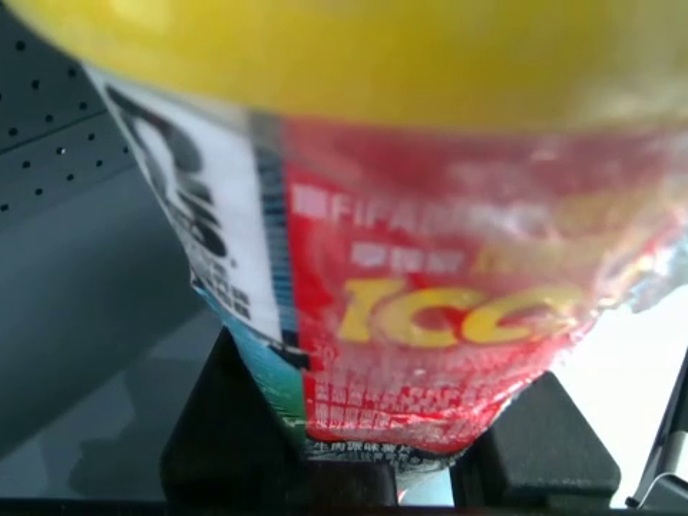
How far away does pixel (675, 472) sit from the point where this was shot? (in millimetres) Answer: Roughly 375mm
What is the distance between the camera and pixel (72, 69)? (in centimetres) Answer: Roughly 30.8cm
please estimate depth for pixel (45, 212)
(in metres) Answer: Roughly 0.327m
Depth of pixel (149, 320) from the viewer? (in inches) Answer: Roughly 11.6in
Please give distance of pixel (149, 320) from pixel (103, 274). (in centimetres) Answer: Roughly 4.9cm
